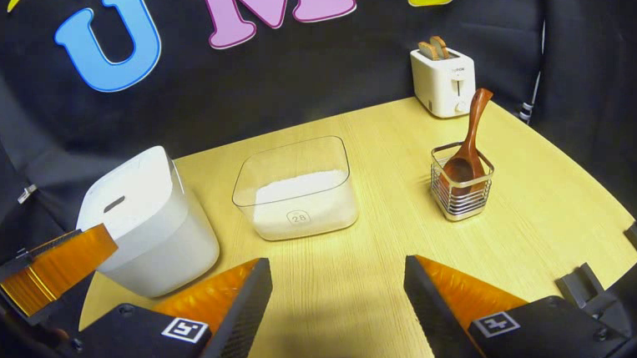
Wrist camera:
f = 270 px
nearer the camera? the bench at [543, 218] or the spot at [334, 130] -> bench at [543, 218]
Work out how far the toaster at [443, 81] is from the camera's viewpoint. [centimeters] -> 54.9
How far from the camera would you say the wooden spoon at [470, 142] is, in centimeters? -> 35.9
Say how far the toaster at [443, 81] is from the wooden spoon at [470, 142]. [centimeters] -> 28.3
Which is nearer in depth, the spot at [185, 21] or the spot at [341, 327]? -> spot at [341, 327]
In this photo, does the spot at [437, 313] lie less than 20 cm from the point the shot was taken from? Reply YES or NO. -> YES
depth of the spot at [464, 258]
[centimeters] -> 33.9
